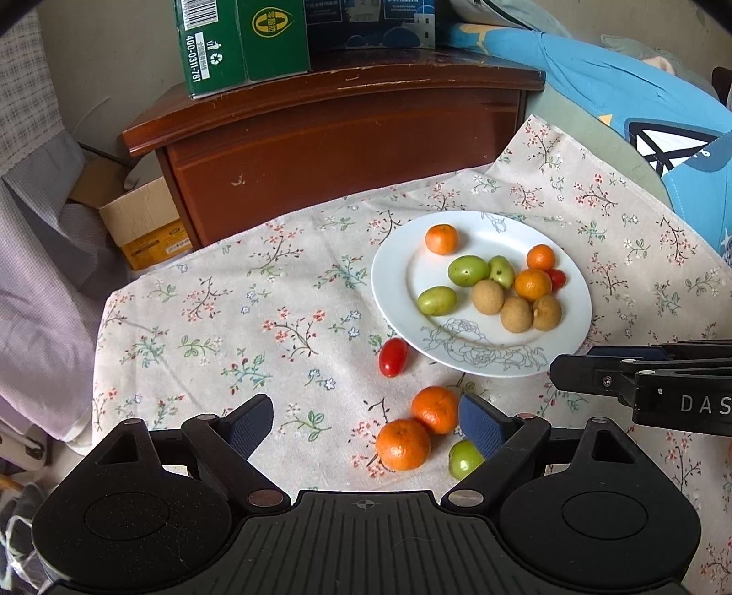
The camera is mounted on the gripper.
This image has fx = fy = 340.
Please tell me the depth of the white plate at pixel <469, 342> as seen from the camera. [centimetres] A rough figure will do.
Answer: 26 cm
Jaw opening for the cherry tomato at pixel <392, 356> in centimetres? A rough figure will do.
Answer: 2 cm
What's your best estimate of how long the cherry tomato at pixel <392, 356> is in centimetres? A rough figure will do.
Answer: 3 cm
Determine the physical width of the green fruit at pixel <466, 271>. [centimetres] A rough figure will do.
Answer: 3 cm
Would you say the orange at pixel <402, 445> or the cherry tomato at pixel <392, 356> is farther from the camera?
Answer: the cherry tomato
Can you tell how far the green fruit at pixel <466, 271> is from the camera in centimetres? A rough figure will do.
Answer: 28 cm
